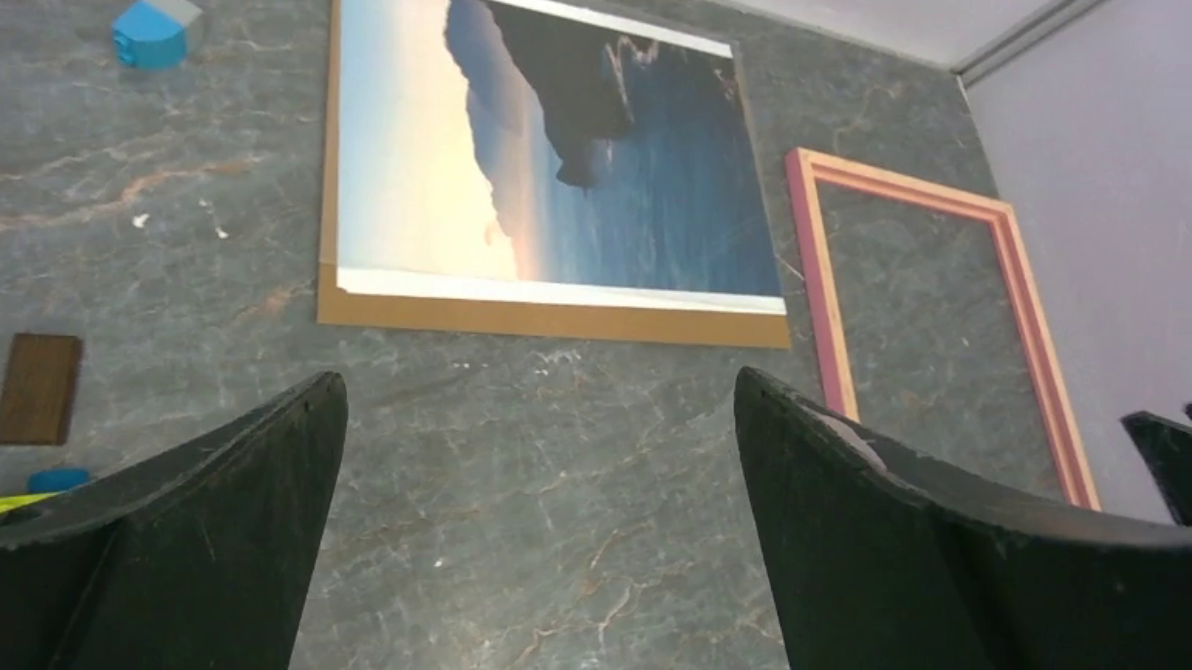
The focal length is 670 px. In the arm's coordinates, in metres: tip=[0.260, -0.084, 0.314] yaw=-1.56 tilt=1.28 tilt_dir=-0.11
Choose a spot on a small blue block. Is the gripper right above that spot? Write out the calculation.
Small blue block: at (146, 28)
Where the gripper would land: (349, 499)
Gap right in the image ~ -0.163 m
Gap up in the image ~ 0.286 m
Image right, in the arm's axes = (cos(yaw), sin(yaw)) = (cos(-1.56), sin(-1.56)) = (0.011, -1.000)
Image up, in the arm's axes = (-sin(yaw), cos(yaw)) = (1.000, 0.011)
Move = gap right * image right + gap up * image up = -0.163 * (0.011, -1.000) + 0.286 * (1.000, 0.011) = (0.284, 0.166) m
New position = tip + move = (0.260, -0.084) + (0.284, 0.166) = (0.544, 0.082) m
Distance to move = sqrt(0.284**2 + 0.166**2) = 0.329 m
Lined up (within 0.02 m)? 0.329 >= 0.02, so no
